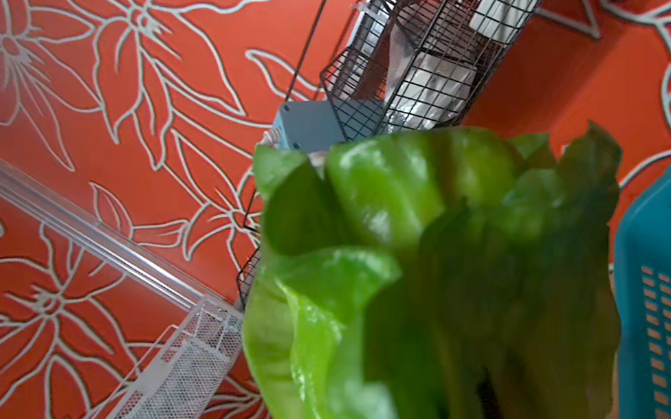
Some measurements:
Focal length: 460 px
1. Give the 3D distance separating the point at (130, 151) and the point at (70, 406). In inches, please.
Approx. 13.6 in
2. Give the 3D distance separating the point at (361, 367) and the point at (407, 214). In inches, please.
Approx. 1.3 in
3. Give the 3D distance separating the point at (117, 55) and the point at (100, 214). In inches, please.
Approx. 12.9 in
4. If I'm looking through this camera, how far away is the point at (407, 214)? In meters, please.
Approx. 0.099 m
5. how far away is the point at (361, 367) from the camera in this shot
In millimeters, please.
Approx. 75 mm
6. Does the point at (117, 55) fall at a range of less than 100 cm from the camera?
Yes
